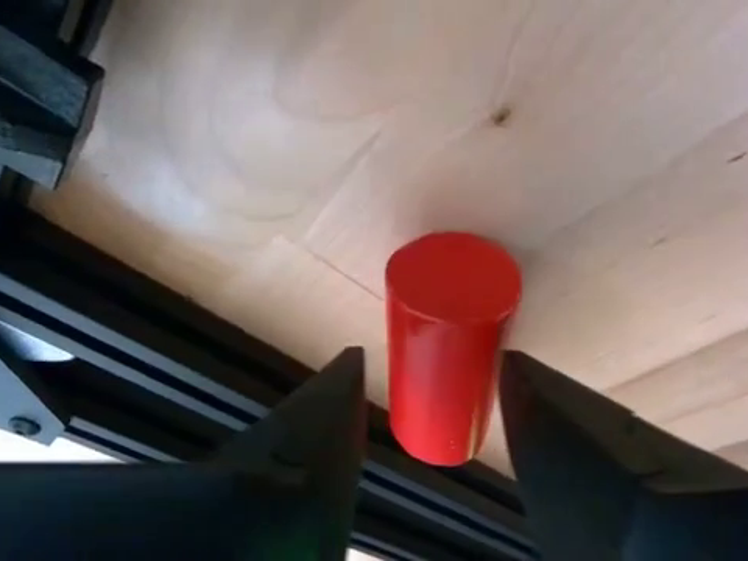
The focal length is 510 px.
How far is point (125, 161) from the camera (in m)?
0.115
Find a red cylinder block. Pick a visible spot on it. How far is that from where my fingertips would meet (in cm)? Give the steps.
Where the fingertips would meet: pixel (420, 374), depth: about 11.0 cm
Red cylinder block: pixel (451, 343), depth: about 10.2 cm
Forward = object depth - fingertip depth = 10.2 - 11.0 = -0.8 cm
Right of the fingertips: about 0.5 cm
Down from the fingertips: about -0.7 cm
Distance = sqrt(forward^2 + right^2 + down^2) = sqrt((-0.8)^2 + 0.5^2 + (-0.7)^2) = 1.2 cm
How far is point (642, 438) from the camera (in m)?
0.066
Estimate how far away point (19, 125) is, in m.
0.075
